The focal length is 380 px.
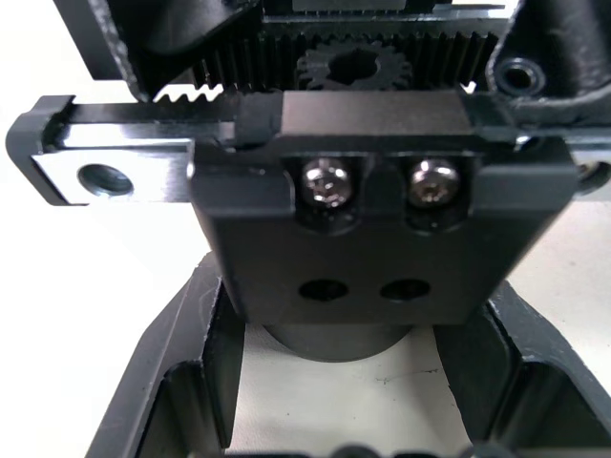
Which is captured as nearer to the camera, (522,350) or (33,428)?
(522,350)

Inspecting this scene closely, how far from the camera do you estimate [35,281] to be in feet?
0.33

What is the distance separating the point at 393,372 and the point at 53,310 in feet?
0.29

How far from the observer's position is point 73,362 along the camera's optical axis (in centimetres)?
8.9

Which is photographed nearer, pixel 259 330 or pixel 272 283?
pixel 272 283

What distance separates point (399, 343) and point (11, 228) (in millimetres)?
118

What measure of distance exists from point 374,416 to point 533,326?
0.04 m

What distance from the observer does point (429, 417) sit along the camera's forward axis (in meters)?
0.08

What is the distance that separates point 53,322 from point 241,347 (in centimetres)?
5.5

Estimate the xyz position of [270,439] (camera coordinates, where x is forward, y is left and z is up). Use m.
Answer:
(0.080, 0.007, -0.046)

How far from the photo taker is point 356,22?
0.06m

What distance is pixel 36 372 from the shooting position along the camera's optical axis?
0.289ft

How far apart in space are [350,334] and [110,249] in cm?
7.3

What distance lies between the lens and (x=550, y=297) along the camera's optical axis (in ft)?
0.32

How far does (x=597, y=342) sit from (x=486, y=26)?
0.08m

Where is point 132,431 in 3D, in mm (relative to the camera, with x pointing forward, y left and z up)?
(50, 24, -28)

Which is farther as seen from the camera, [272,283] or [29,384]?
[29,384]

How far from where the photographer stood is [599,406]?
2.01 inches

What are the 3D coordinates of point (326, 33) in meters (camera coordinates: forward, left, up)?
(0.057, -0.003, 0.030)

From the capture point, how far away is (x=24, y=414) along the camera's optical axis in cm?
8.3

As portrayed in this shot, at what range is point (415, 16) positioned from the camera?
0.06 m
